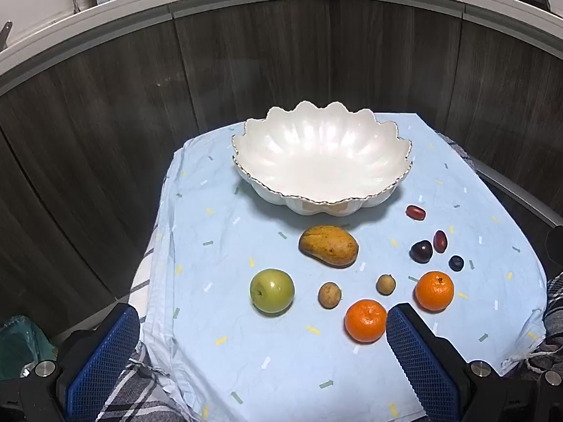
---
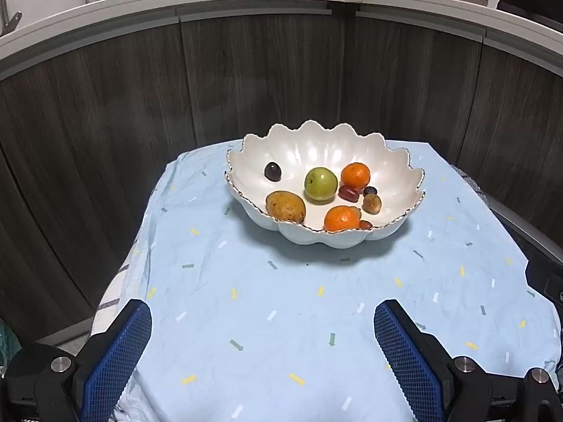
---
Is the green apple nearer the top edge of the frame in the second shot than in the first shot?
yes
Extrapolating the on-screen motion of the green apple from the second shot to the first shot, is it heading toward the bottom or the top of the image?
the bottom
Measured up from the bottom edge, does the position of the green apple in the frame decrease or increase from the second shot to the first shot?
decrease
